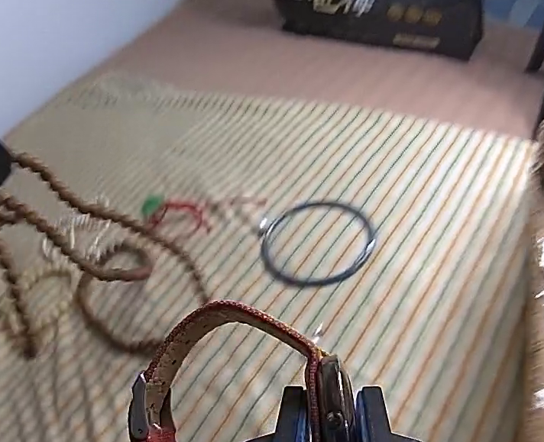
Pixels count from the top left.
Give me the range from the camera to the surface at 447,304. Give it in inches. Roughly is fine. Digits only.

9

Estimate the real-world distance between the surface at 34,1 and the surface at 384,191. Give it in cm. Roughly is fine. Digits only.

49

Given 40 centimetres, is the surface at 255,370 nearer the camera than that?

Yes

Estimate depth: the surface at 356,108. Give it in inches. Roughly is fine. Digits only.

15

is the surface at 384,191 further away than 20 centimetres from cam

Yes

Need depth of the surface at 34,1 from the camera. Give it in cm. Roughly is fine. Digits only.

49

